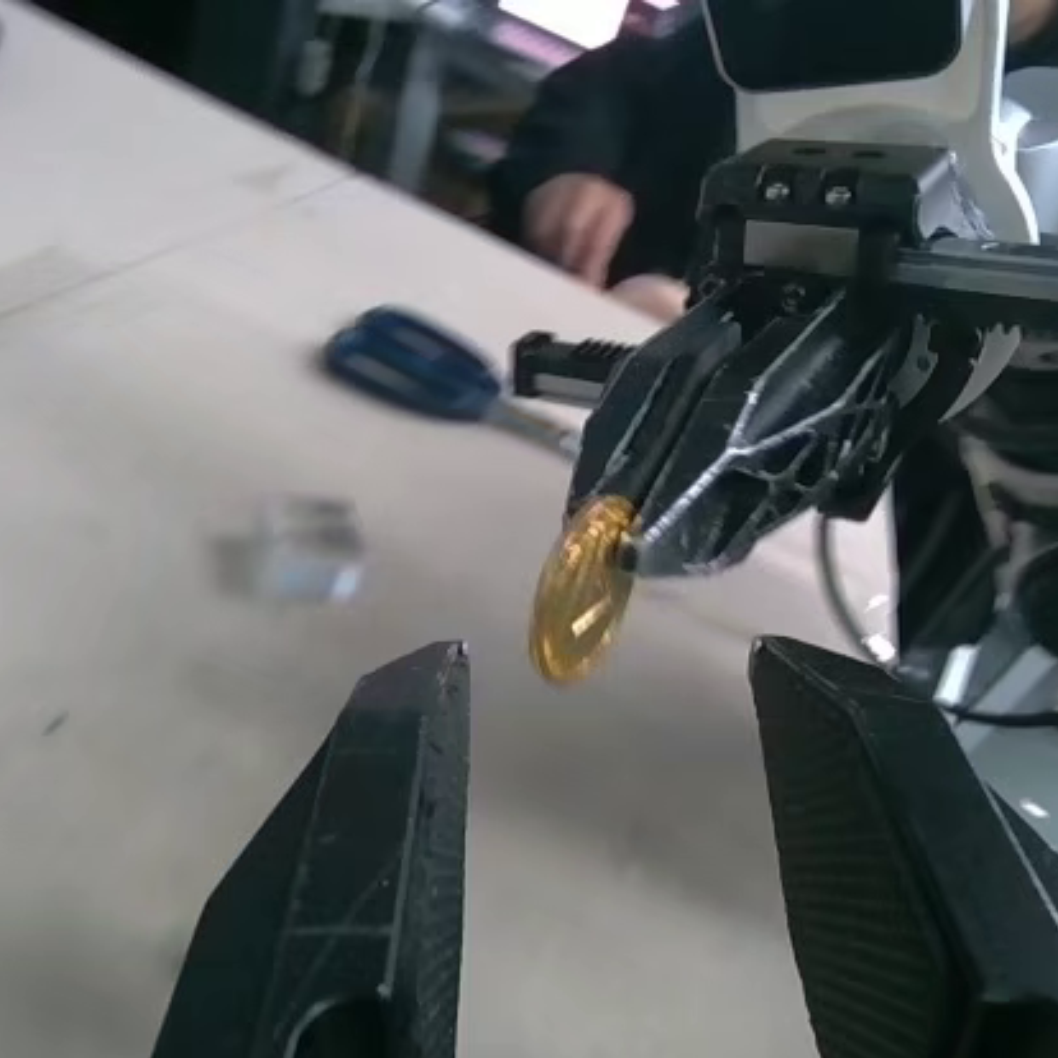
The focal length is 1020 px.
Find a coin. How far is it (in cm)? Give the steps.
Location: (586, 586)
Endpoints: (556, 684), (610, 497)
Span in the image = √((610 - 556)² + (684 - 497)²) = 195 px
True span ≈ 2.4 cm
Distance = focal length × true span / span in the image = 1020 × 2.4 / 195 = 12.6 cm
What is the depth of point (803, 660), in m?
0.088
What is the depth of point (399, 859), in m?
0.066
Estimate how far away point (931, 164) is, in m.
0.167
